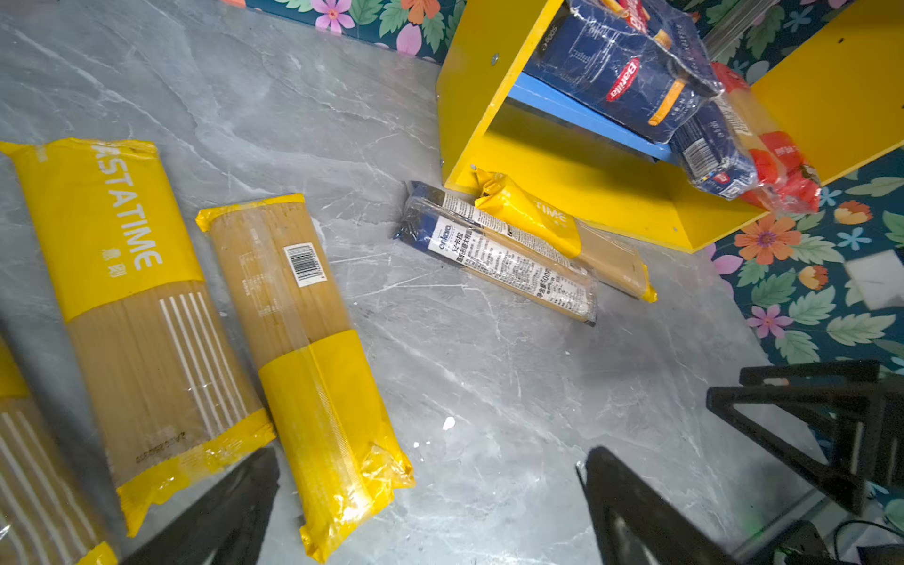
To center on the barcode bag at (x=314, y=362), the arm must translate left.
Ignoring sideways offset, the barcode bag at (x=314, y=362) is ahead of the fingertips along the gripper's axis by 13 centimeters.
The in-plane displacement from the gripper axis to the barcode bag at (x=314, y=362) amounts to 9 centimeters to the left and 7 centimeters down.
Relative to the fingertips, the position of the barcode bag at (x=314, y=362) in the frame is higher.
